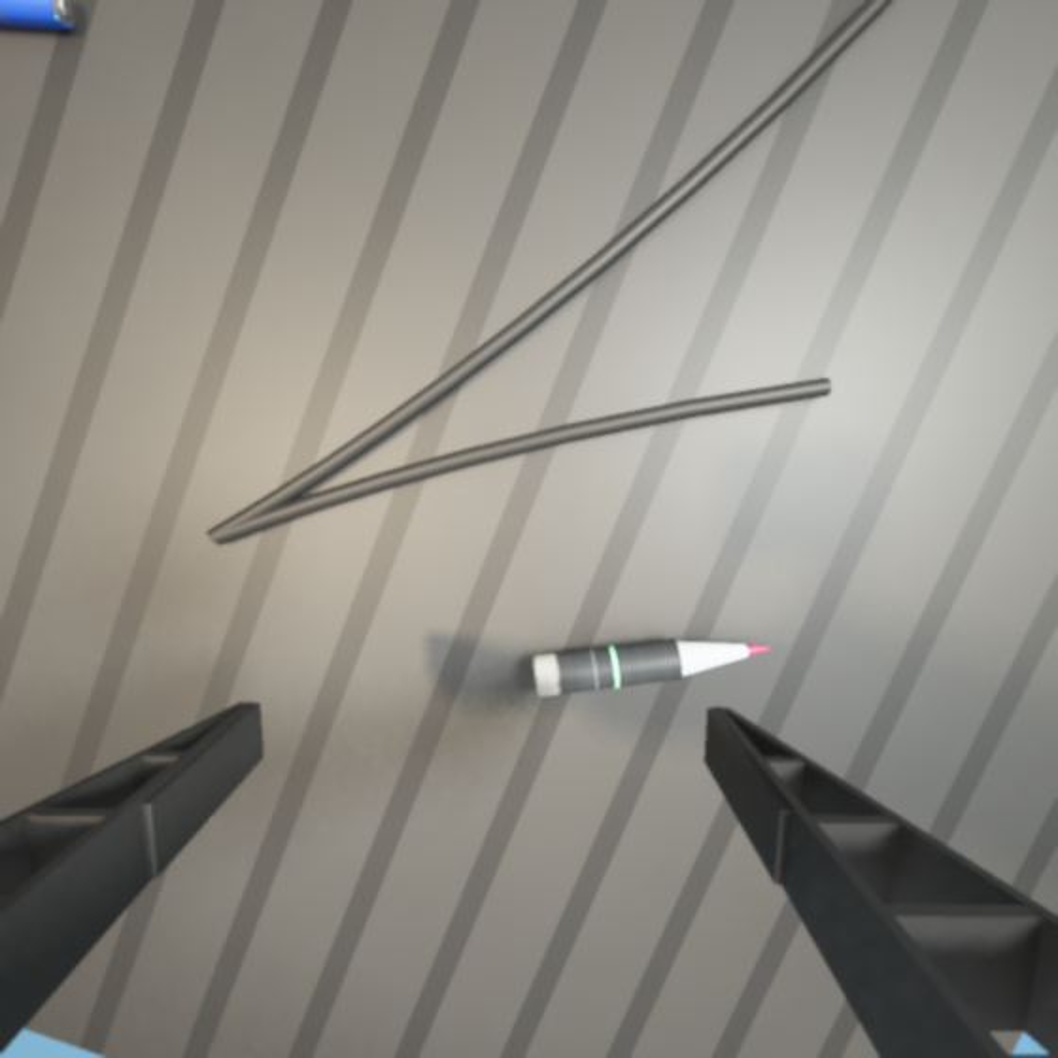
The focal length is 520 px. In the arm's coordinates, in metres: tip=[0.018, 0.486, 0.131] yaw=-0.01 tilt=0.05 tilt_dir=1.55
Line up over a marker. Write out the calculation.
Marker: at (631, 664)
Going straight down, the gripper lands at: (500, 640)
Error right in the picture ≈ 0.048 m
Error up in the picture ≈ -0.004 m
Picture right, in the arm's axes = (cos(yaw), sin(yaw)) = (cos(-0.01), sin(-0.01)) = (1.000, -0.010)
Picture up, in the arm's axes = (-sin(yaw), cos(yaw)) = (0.010, 1.000)
Move = error right · picture right + error up · picture up = 0.048 · (1.000, -0.010) + (-0.004) · (0.010, 1.000) = (0.048, -0.004) m
New position = tip + move = (0.018, 0.486) + (0.048, -0.004) = (0.066, 0.482) m
Length of the move = √(0.048² + (-0.004)²) = 0.048 m
Already lined up (within 0.02 m)? 0.048 ≥ 0.02, so no
